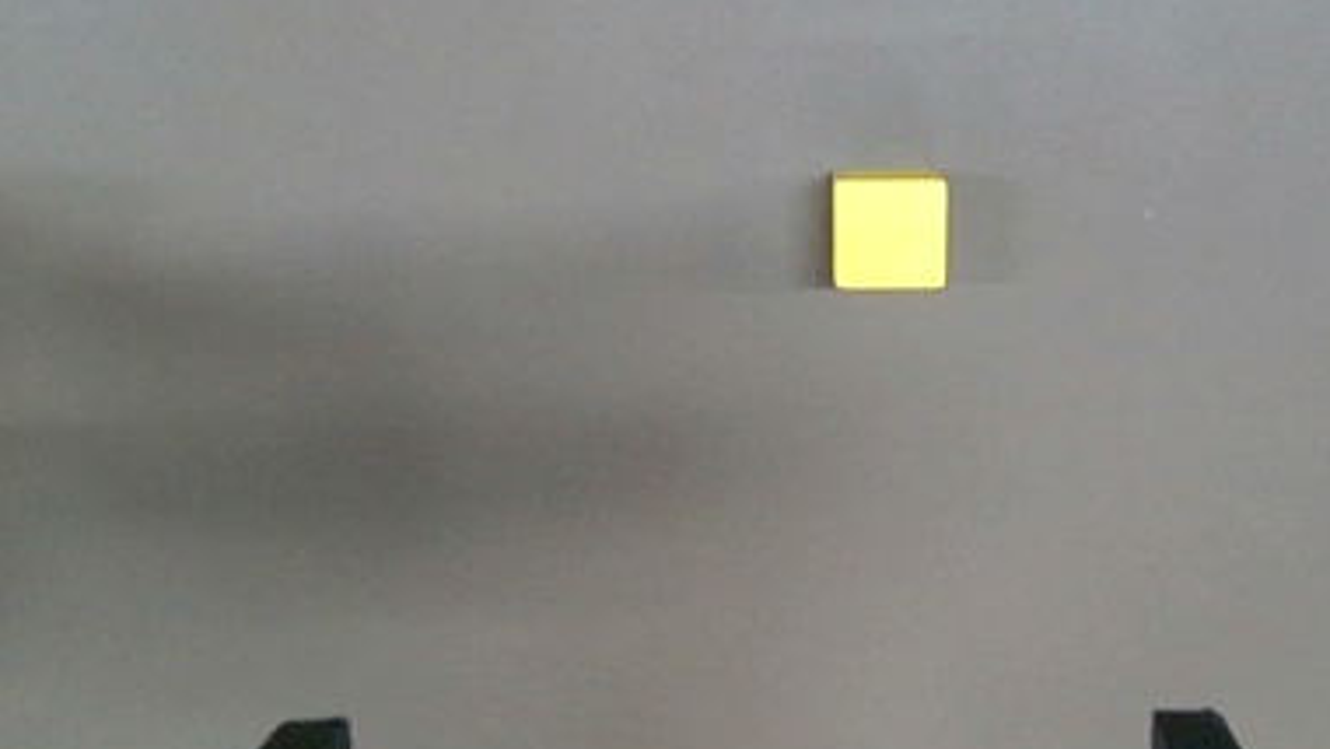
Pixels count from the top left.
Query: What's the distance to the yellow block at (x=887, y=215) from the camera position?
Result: Roughly 61.6 cm.
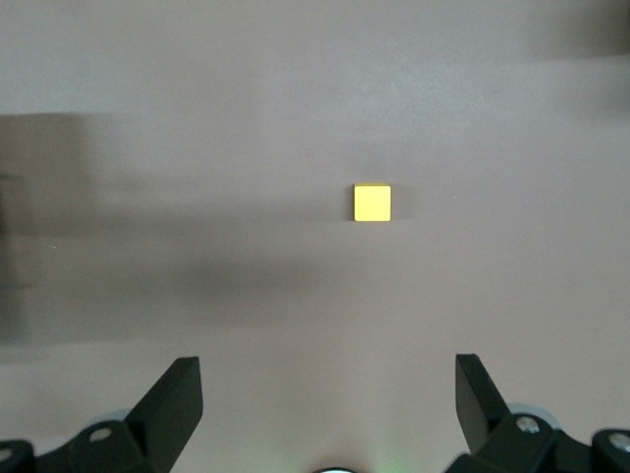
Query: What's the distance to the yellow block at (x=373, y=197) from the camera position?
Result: Roughly 61.9 cm.
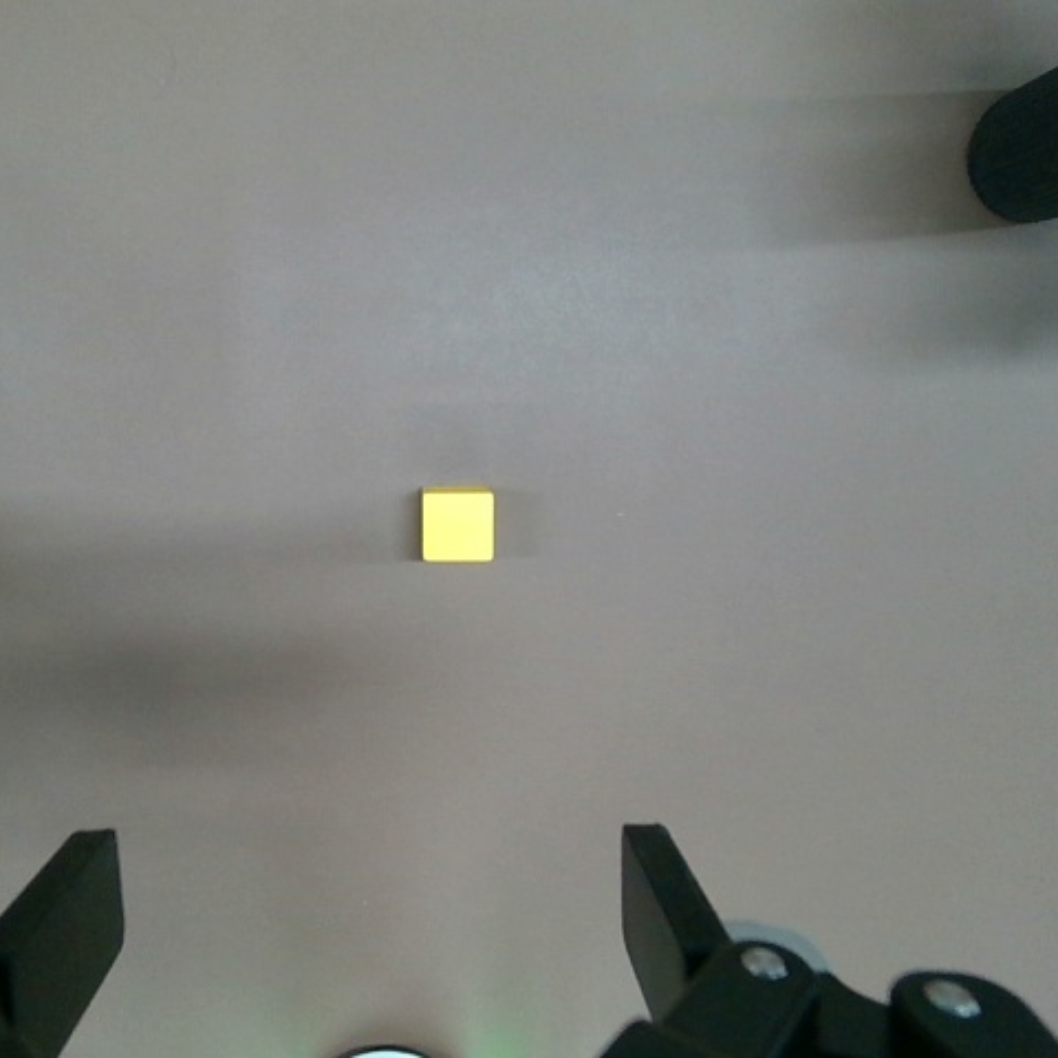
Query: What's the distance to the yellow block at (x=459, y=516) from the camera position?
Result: Roughly 61.8 cm.
